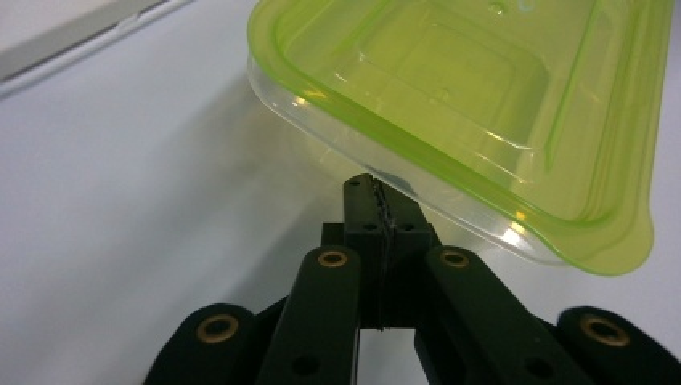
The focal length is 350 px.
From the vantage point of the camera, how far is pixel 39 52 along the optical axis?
4.81 inches

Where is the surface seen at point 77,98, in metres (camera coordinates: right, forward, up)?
(-0.095, 0.126, 0.034)

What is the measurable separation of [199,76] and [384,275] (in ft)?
0.365

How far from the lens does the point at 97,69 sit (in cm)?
13.3

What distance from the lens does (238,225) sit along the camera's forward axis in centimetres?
11.4

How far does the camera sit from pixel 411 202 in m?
0.090

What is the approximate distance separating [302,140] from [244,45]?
2.16 inches

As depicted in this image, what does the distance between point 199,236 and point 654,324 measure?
0.149 meters

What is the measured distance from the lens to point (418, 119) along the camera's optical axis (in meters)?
0.155

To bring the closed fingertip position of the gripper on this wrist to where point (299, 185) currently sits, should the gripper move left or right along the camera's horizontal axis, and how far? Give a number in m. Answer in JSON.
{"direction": "left", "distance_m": 0.025}

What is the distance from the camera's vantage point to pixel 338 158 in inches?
4.77

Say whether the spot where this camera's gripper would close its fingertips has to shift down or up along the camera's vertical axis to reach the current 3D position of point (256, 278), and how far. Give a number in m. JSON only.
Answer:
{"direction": "down", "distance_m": 0.020}

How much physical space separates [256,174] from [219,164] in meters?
0.013

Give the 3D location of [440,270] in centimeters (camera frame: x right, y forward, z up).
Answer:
(2.0, 6.9, -1.6)

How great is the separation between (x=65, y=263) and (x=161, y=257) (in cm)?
2.6

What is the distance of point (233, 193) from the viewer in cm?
11.9

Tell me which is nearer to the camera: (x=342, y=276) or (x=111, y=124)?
(x=342, y=276)

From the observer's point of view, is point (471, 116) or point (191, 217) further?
point (471, 116)

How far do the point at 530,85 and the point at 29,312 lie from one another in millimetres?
222

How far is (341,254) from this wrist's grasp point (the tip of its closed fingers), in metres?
0.040

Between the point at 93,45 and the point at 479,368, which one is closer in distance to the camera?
the point at 479,368

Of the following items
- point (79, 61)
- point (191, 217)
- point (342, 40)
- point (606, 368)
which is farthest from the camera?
point (342, 40)

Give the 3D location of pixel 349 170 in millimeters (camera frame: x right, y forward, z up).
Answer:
(4, 118, 7)

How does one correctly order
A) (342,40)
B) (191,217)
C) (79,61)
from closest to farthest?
1. (191,217)
2. (79,61)
3. (342,40)

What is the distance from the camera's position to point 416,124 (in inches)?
6.03

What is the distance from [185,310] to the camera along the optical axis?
0.100 m

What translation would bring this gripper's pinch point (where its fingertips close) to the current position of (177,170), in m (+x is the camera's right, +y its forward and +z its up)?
(-0.066, 0.007, 0.014)
